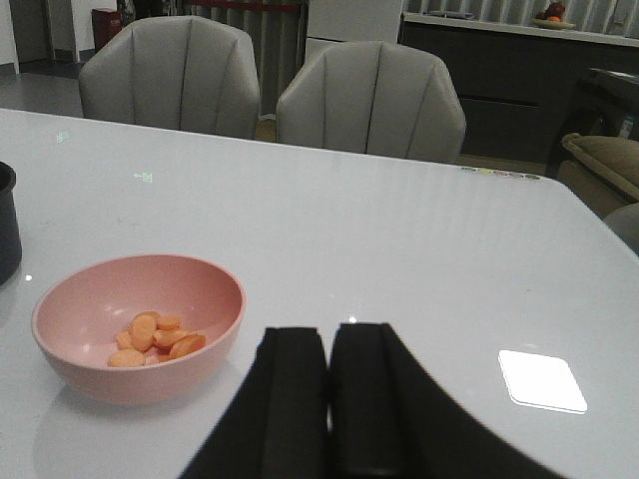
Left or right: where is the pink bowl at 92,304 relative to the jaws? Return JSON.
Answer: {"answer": "left"}
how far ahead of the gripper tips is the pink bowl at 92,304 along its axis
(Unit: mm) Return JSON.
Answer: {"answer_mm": 218}
